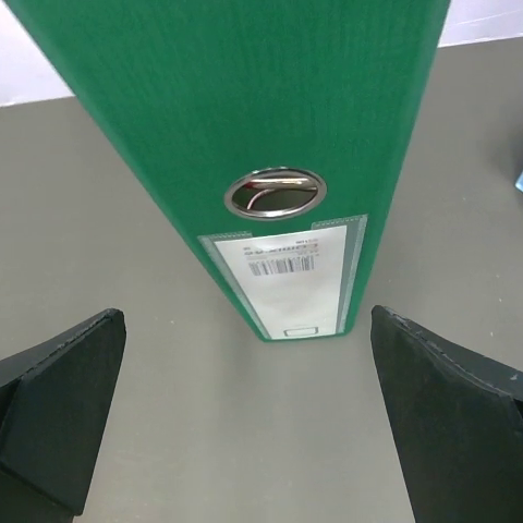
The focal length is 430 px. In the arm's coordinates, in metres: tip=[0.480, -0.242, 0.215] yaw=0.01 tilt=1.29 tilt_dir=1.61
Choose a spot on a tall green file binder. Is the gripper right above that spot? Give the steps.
Tall green file binder: at (260, 117)
Going straight down, the gripper lands at: (281, 388)
Offset right in the picture ~ 0.013 m (as if seen from straight overhead; perspective puts the point's pixel left of the landing spot)
Offset up in the picture ~ 0.025 m
Picture right, in the arm's axes = (cos(yaw), sin(yaw)) = (cos(0.01), sin(0.01)) = (1.000, 0.010)
Picture up, in the arm's axes = (-sin(yaw), cos(yaw)) = (-0.010, 1.000)
Move = offset right * picture right + offset up * picture up = 0.013 * (1.000, 0.010) + 0.025 * (-0.010, 1.000) = (0.013, 0.025) m
Target = tip + move = (0.480, -0.242) + (0.013, 0.025) = (0.493, -0.217) m
Length of the move = sqrt(0.013**2 + 0.025**2) = 0.028 m
Lined up (within 0.02 m)? 0.028 >= 0.02, so no
